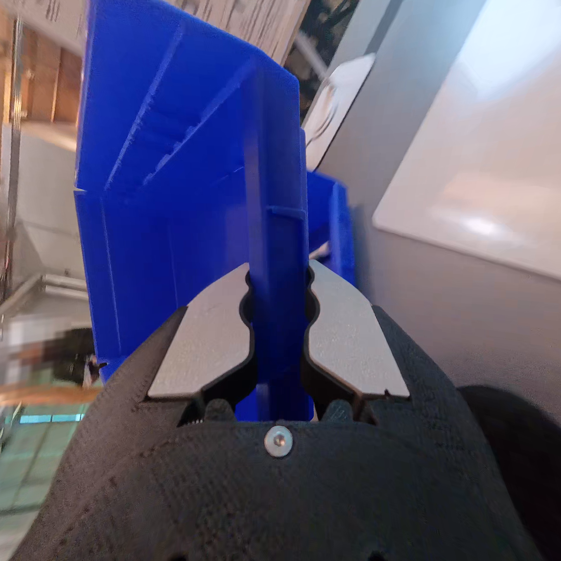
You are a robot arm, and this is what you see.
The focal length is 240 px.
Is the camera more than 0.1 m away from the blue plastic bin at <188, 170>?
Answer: Yes.
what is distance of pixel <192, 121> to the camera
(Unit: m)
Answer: 0.137 m.
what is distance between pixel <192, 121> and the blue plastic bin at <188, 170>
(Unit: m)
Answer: 0.067 m.
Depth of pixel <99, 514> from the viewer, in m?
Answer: 0.040 m.
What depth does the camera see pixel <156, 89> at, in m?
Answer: 0.113 m.
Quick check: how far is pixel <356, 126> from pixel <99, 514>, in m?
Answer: 0.525 m.
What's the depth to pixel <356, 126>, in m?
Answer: 0.424 m.
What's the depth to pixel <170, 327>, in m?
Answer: 0.083 m.
